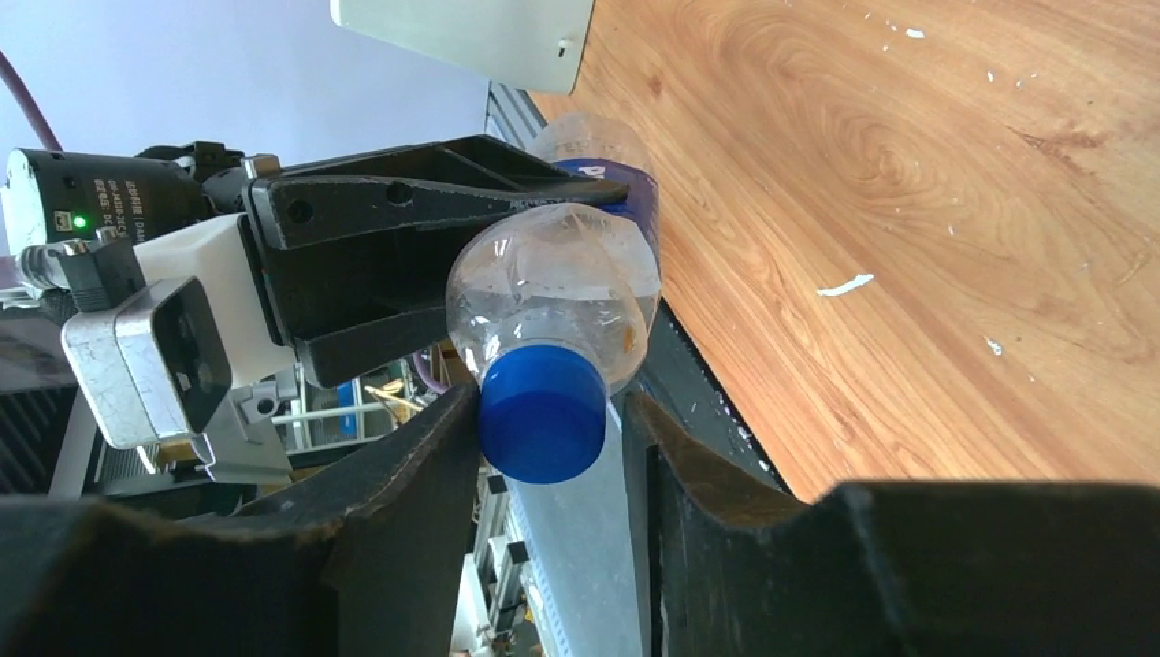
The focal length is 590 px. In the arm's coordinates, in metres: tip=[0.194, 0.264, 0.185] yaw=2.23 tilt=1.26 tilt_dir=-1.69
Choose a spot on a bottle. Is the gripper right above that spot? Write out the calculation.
Bottle: pixel (553, 284)
Spot straight below the gripper: (979, 342)
Offset right in the picture ~ -0.009 m
Offset up in the picture ~ 0.027 m
Picture right, in the arm's axes = (cos(yaw), sin(yaw)) = (cos(2.23), sin(2.23)) = (-0.612, 0.790)
Picture up, in the arm's axes = (-sin(yaw), cos(yaw)) = (-0.790, -0.612)
Move = offset right * picture right + offset up * picture up = -0.009 * (-0.612, 0.790) + 0.027 * (-0.790, -0.612) = (-0.016, -0.024) m
Target = tip + move = (0.194, 0.264) + (-0.016, -0.024) = (0.178, 0.240) m
Length of the move = sqrt((-0.016)**2 + (-0.024)**2) = 0.029 m
Lined up (within 0.02 m)? 0.029 >= 0.02, so no
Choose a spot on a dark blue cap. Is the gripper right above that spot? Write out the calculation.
Dark blue cap: pixel (545, 397)
Spot straight below the gripper: (979, 342)
Offset right in the picture ~ 0.023 m (as if seen from straight overhead; perspective puts the point's pixel left of the landing spot)
Offset up in the picture ~ 0.007 m (as if seen from straight overhead; perspective puts the point's pixel below the landing spot)
Picture right, in the arm's axes = (cos(yaw), sin(yaw)) = (cos(2.23), sin(2.23)) = (-0.612, 0.790)
Picture up, in the arm's axes = (-sin(yaw), cos(yaw)) = (-0.790, -0.612)
Move = offset right * picture right + offset up * picture up = 0.023 * (-0.612, 0.790) + 0.007 * (-0.790, -0.612) = (-0.020, 0.014) m
Target = tip + move = (0.194, 0.264) + (-0.020, 0.014) = (0.174, 0.278) m
Length of the move = sqrt((-0.020)**2 + 0.014**2) = 0.024 m
Lined up (within 0.02 m)? 0.024 >= 0.02, so no
